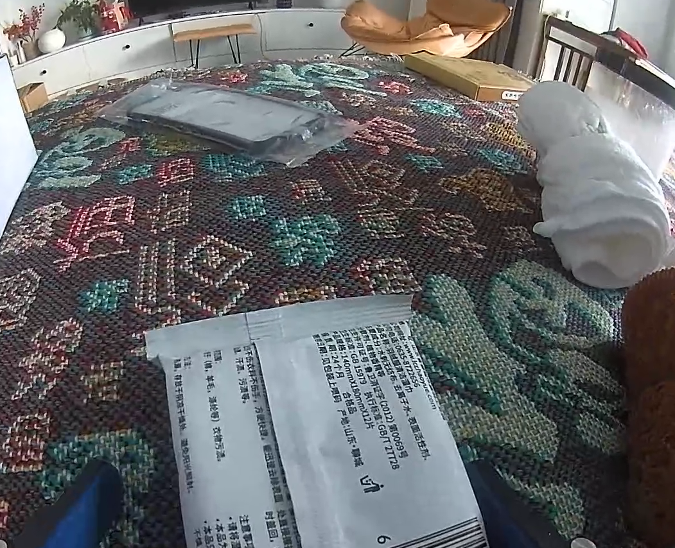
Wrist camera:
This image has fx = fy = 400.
**Question:** Is point 69,312 more remote from the camera than the patterned woven tablecloth at 281,217? Answer yes or no.
**Answer:** no

**Question:** Is point 117,357 more remote from the camera than point 395,465? Answer yes or no.
**Answer:** yes

**Question:** Is point 108,32 more remote from the camera than point 82,532? Answer yes or no.
**Answer:** yes

**Question:** Is point 358,534 more remote from the camera than point 501,449? Answer yes or no.
**Answer:** no

**Question:** Could you work out the distance between point 358,534 and point 501,449? Tell me briefly.
**Answer:** It's about 6.2 cm.

**Question:** what is distance between the patterned woven tablecloth at 281,217 and point 117,357
Tell me briefly.
**Answer:** I'd say 9.9 cm.

